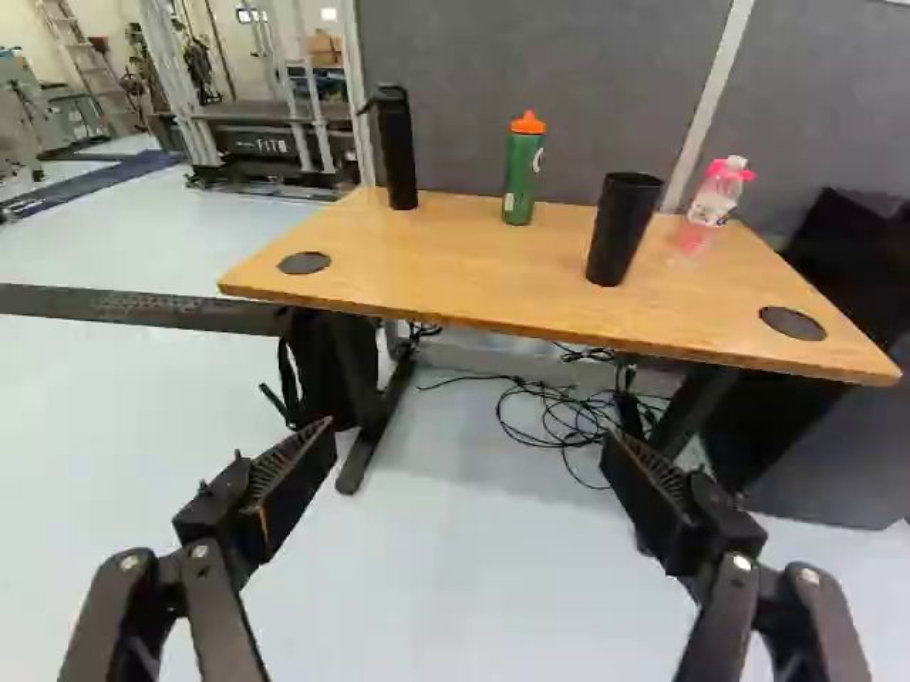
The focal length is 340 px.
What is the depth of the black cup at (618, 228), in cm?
51.0
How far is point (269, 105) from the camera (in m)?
2.77
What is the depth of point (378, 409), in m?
1.13
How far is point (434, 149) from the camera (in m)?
0.90
